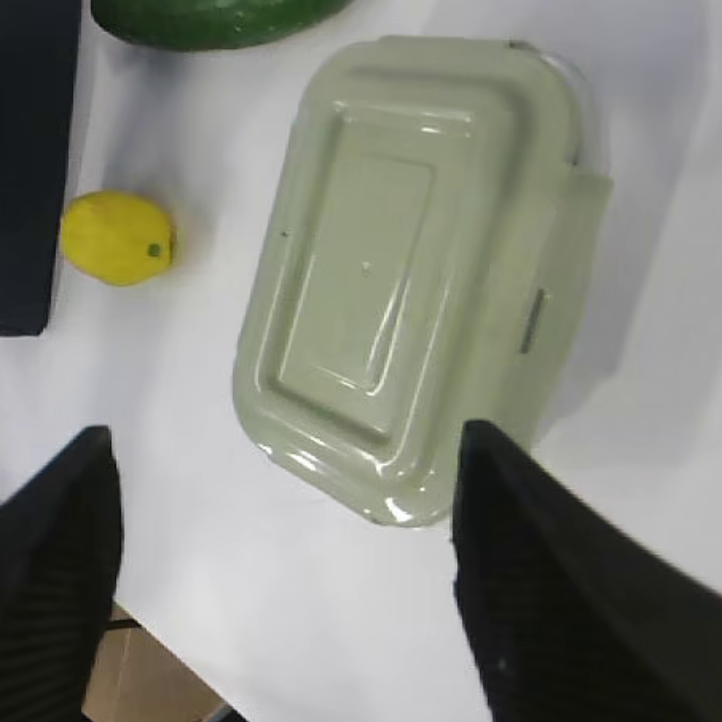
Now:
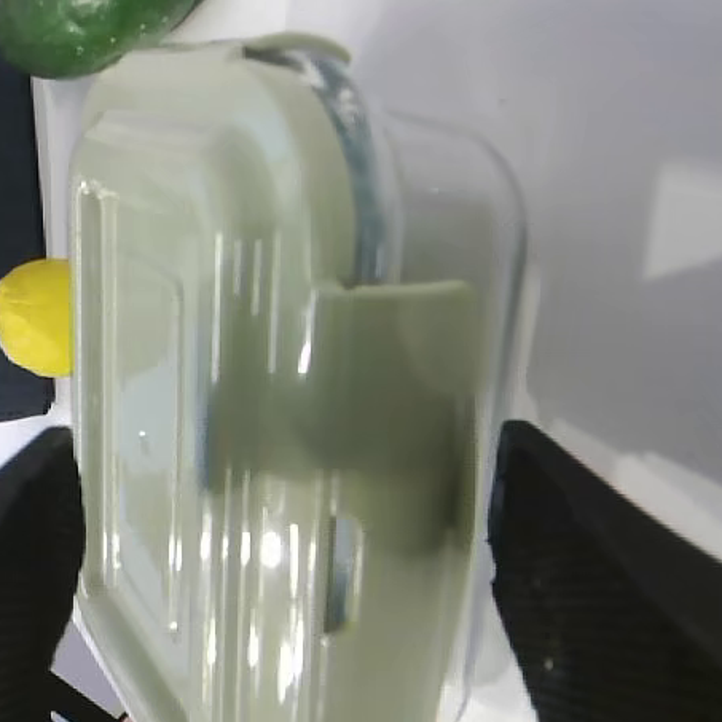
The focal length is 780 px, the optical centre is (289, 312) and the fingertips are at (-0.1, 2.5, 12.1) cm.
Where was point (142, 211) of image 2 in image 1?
[399, 128]
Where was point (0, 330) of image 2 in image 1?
[71, 238]
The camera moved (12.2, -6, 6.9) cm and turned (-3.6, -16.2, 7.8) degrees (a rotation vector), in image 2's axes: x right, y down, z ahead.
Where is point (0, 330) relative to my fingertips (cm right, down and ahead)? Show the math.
Match in image 1: (71, 238)
Lens distortion: small
With the camera's turn undone = (71, 238) rotated by (3.6, 16.2, -7.8) degrees = (285, 207)
Shift in x = 285 - 0 = 285 px
Pixels from centre = 285 - 289 = -4 px
Depth = (focal length * move right - pixels from centre * move ahead) / shift = (780 * 12.2 - (-4) * 6.9) / 285 = (9516 - (-27.6)) / 285 = 9543.6 / 285 = 33.5 cm
Right of the camera = (x - centre x) * depth / focal length = (0 - 289) * 33.5 / 780 = -12.4 cm
Down from the camera = (y - centre y) * depth / focal length = (330 - 312) * 33.5 / 780 = 0.8 cm
Offset = (right, down, depth) - fingertips = (-12.4, 0.8, 33.5) - (-0.1, 2.5, 12.1) = (-12.3, -1.7, 21.4) cm
Between the fingers? no
